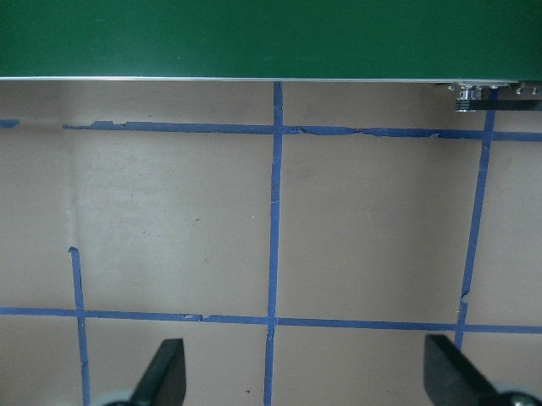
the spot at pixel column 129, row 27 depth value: 36.7cm
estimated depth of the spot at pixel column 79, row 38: 36.9cm
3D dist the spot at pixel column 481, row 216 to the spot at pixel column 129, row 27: 43.3cm
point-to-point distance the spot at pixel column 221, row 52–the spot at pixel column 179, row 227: 21.5cm
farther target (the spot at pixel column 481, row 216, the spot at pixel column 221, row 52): the spot at pixel column 481, row 216
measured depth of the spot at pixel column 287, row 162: 46.0cm
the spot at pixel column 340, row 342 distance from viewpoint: 50.7cm
